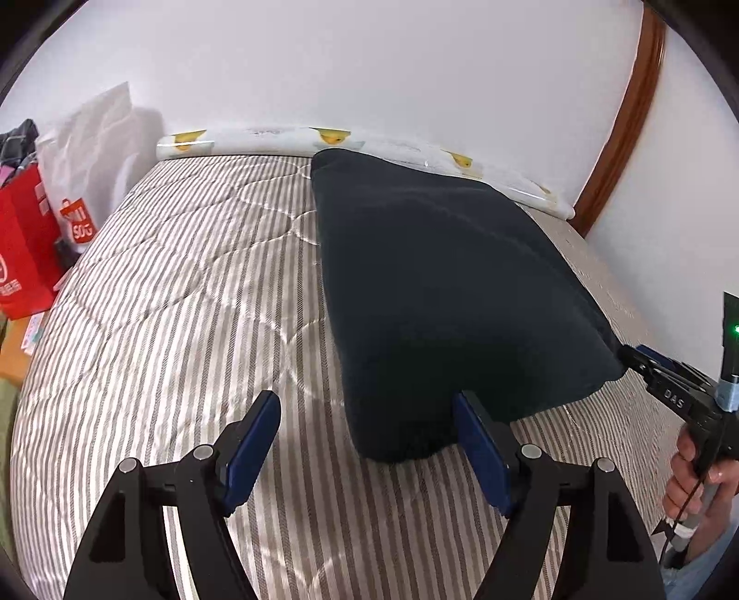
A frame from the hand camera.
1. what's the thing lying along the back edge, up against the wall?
It's a long roll of clear-looking plastic with yellow prints on it.
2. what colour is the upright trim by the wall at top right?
Reddish brown
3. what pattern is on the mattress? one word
Striped
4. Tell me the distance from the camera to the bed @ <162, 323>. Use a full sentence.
The camera sees the bed @ <162, 323> at a depth of 0.170 m.
